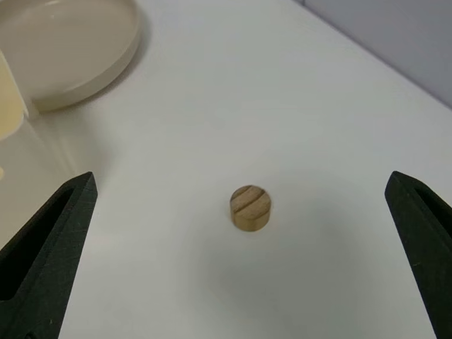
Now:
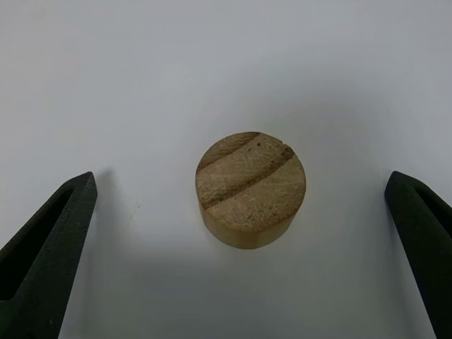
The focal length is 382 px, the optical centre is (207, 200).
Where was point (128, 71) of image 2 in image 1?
[192, 166]
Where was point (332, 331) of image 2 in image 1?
[289, 260]
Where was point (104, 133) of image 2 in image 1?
[185, 193]
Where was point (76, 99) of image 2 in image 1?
[171, 180]
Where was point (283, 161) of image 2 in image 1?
[261, 195]
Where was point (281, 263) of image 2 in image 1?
[266, 237]
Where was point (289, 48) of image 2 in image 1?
[261, 151]
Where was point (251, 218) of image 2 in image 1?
[252, 214]
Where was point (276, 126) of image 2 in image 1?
[259, 184]
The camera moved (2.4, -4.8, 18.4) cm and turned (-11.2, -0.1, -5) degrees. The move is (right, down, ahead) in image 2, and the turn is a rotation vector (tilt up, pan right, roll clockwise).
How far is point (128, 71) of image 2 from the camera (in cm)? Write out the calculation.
In image 1: (192, 166)
Lens distortion: small
Corrected for the turn = (192, 166) rotated by (11.2, 0.1, 5) degrees = (199, 87)
Parallax in x = 199 - 128 = 71 px
Pixels from centre = 199 - 207 = -8 px
Depth = (focal length × move right - pixels from centre × move ahead) / parallax = (382 × 2.4 - (-8) × 18.4) / 71 = (916.8 - (-147.2)) / 71 = 1064 / 71 = 15.0 cm
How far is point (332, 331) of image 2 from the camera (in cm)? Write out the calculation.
In image 1: (289, 260)
Lens distortion: small
Corrected for the turn = (289, 260) rotated by (11.2, 0.1, 5) degrees = (286, 192)
Parallax in y = 192 - 331 = -139 px
Pixels from centre = 192 - 200 = -8 px
Depth = (focal length × move down - pixels from centre × move ahead) / parallax = (382 × (-4.8) - (-8) × 18.4) / (-139) = (-1833.6 - (-147.2)) / (-139) = -1686.4 / (-139) = 12.1 cm
